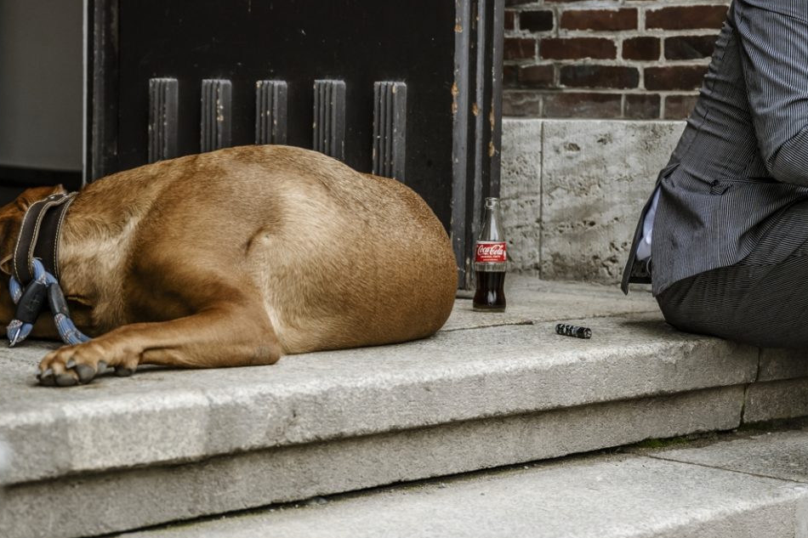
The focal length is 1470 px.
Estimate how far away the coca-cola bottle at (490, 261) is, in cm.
378.3
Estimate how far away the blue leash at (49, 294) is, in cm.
293.8
